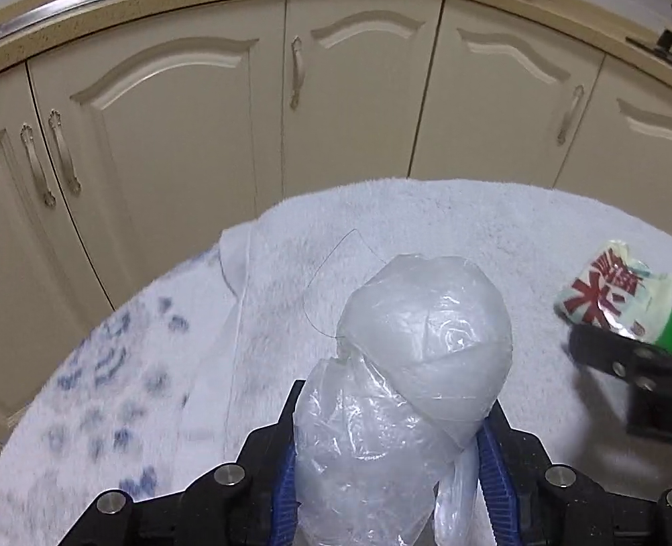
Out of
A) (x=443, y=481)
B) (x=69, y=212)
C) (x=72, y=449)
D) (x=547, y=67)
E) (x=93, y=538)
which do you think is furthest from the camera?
(x=547, y=67)

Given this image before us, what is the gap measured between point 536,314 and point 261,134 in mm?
669

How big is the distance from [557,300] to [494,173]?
0.813 meters

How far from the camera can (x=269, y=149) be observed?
783 mm

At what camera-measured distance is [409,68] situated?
0.878m

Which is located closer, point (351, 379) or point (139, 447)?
point (351, 379)

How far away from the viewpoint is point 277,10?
1.990 ft

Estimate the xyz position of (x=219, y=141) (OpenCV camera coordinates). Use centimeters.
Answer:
(-20.3, -22.3, 70.0)

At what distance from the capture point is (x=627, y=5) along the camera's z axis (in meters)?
0.863

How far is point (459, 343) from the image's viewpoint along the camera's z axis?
0.316ft

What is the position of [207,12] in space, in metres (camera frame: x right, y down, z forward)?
(-0.203, -0.383, 0.537)

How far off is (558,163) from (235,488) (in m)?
0.885

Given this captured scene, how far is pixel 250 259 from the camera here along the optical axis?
0.215 m

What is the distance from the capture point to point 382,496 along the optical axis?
0.304 ft

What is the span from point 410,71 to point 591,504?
0.971 m

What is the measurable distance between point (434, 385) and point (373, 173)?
97.4 centimetres

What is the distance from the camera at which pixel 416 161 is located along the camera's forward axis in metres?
1.093

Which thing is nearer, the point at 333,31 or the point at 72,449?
the point at 72,449

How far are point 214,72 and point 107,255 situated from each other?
34.5 cm

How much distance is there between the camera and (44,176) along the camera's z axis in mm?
513

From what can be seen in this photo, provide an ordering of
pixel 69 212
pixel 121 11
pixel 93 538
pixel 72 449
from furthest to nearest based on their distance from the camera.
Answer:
pixel 69 212 > pixel 121 11 > pixel 72 449 > pixel 93 538

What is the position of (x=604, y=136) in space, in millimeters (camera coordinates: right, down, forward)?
(496, -265, 669)

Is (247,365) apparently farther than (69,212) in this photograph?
No
